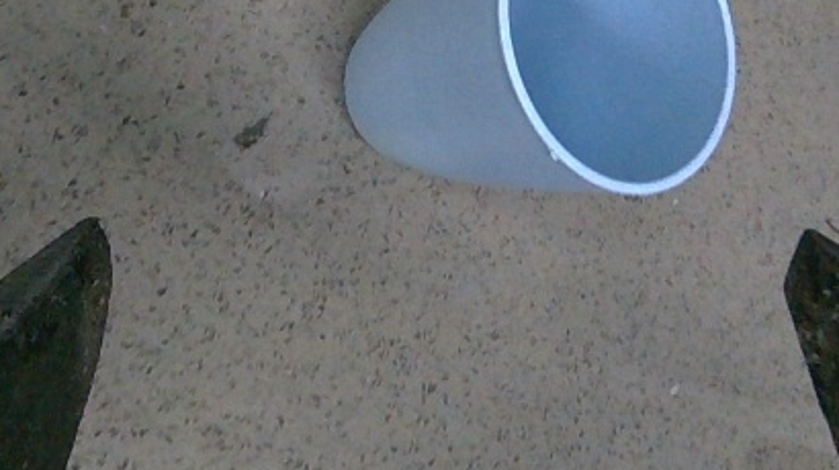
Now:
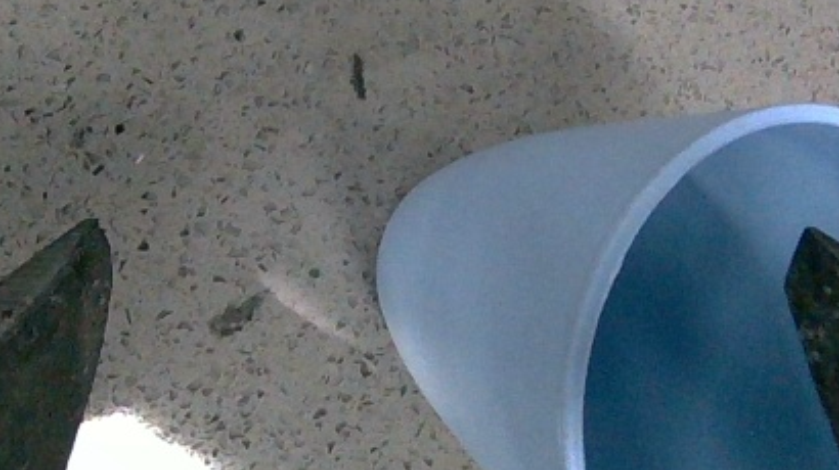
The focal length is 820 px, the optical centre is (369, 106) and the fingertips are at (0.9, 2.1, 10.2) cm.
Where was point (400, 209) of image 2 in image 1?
[353, 51]
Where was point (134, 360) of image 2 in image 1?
[184, 168]
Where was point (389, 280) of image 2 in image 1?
[356, 100]
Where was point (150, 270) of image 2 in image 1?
[187, 103]
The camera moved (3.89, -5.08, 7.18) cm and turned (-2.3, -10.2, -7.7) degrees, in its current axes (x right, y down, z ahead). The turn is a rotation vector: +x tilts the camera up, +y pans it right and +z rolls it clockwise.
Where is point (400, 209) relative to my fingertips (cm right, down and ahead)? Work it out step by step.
In image 1: (353, 51)
Lens distortion: small
Without the rotation = (353, 51) rotated by (2.3, 10.2, 7.7) degrees = (510, 25)
Parallax in y = 25 − 209 = -184 px
Pixels from centre = 25 − 106 = -81 px
Depth = (focal length × move down − pixels from centre × move ahead) / parallax = (820 × (-5.08) − (-81) × 7.18) / (-184) = (-4165.6 − (-581.58)) / (-184) = -3584.02 / (-184) = 19.5 cm
Right of the camera = (x − centre x) × depth / focal length = (400 − 369) × 19.5 / 820 = 0.7 cm
Down from the camera = (y − centre y) × depth / focal length = (209 − 106) × 19.5 / 820 = 2.4 cm
Offset = (right, down, depth) − fingertips = (0.7, 2.4, 19.5) − (0.9, 2.1, 10.2) = (-0.2, 0.3, 9.3) cm
If I closed now, would that point be between the fingertips? no
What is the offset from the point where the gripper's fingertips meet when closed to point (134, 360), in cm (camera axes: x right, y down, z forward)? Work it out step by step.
In image 1: (184, 168)
Lens distortion: small
Without the rotation = (184, 168) rotated by (2.3, 10.2, 7.7) degrees = (329, 119)
Parallax in y = 119 − 360 = -241 px
Pixels from centre = 119 − 106 = 13 px
Depth = (focal length × move down − pixels from centre × move ahead) / parallax = (820 × (-5.08) − 13 × 7.18) / (-241) = (-4165.6 − 93.34) / (-241) = -4258.94 / (-241) = 17.7 cm
Right of the camera = (x − centre x) × depth / focal length = (134 − 369) × 17.7 / 820 = -5.1 cm
Down from the camera = (y − centre y) × depth / focal length = (360 − 106) × 17.7 / 820 = 5.5 cm
Offset = (right, down, depth) − fingertips = (-5.1, 5.5, 17.7) − (0.9, 2.1, 10.2) = (-6.0, 3.4, 7.5) cm
If I closed now, would that point be between the fingertips? no
